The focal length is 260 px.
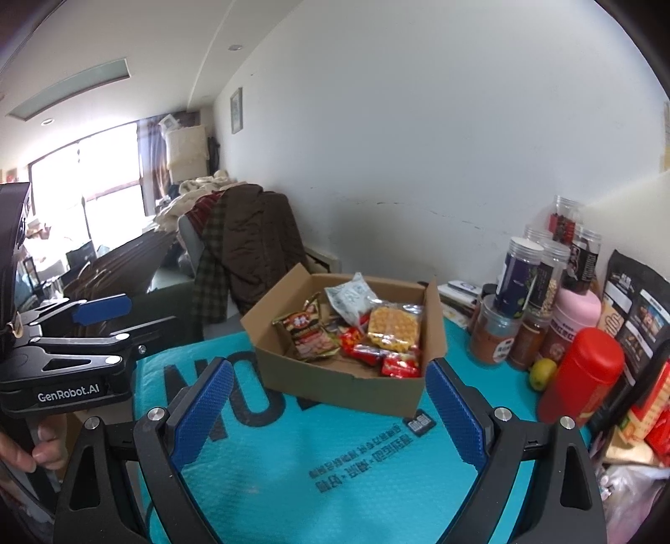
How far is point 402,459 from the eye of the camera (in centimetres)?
26.0

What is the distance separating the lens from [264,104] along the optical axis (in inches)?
49.37

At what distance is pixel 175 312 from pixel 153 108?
2754mm

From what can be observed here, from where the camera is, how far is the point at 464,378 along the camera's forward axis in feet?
1.211

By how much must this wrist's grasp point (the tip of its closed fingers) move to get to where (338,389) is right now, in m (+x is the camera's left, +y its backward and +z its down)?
(-0.009, -0.185, 0.097)

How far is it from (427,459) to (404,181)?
676 millimetres

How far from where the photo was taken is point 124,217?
271.2cm

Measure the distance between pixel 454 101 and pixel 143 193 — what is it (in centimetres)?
366.8

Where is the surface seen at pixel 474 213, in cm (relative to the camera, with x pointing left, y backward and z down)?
(-34.3, -53.0, -17.3)

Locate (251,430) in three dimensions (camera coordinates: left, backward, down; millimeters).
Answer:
(109, -302, 198)

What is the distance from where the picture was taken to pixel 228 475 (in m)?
0.236

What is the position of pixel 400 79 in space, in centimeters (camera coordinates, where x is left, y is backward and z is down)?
(-20.0, -53.8, -58.8)

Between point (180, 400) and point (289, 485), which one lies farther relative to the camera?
point (289, 485)

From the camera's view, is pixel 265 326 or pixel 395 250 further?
pixel 395 250

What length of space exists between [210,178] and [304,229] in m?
1.585

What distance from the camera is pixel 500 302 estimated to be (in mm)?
337

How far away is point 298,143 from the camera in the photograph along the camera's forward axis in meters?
1.082

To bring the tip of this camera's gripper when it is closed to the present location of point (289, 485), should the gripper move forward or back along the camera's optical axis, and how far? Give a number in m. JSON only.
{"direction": "forward", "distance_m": 0.103}

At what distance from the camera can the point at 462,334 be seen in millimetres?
475

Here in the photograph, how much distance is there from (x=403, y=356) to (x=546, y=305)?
0.832 ft

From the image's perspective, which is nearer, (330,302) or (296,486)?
(296,486)

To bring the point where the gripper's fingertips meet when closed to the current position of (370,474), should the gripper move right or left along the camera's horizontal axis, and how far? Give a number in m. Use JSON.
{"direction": "right", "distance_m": 0.046}

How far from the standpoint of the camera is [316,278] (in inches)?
20.70

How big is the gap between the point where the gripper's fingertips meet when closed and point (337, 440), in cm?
23.1

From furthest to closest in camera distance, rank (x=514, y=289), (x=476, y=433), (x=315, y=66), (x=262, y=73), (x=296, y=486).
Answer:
(x=262, y=73) > (x=315, y=66) > (x=514, y=289) > (x=296, y=486) > (x=476, y=433)

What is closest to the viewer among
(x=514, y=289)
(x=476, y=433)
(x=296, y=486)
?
(x=476, y=433)

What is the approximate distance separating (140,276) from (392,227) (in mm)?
1061
